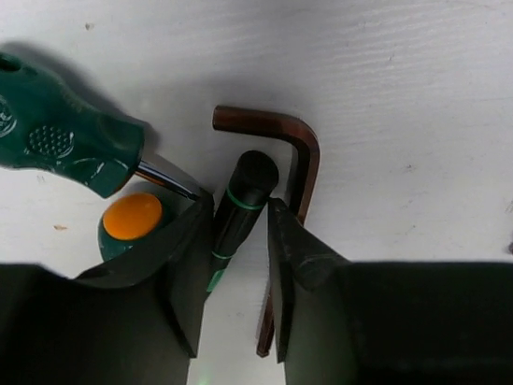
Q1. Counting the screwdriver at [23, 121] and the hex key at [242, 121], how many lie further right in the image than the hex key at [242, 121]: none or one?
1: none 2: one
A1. 1

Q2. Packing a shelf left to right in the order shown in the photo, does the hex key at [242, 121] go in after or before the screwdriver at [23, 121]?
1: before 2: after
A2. 2

